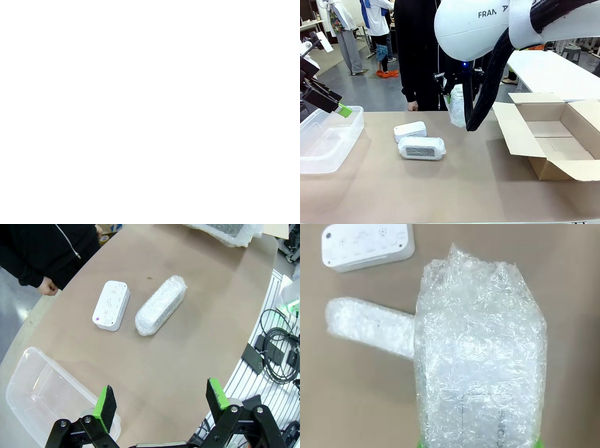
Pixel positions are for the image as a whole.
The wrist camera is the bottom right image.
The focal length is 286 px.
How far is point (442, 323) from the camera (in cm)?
10.2
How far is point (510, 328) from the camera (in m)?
0.101
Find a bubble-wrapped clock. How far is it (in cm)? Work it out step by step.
Pixel: (481, 378)
Endpoints: (417, 391), (544, 391)
Size in the image = 544 - 417 = 127 px
Physical size ≈ 5.0 cm
Depth = focal length · physical size / size in the image = 286 · 5.0 / 127 = 11.3 cm
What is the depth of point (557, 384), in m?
0.420
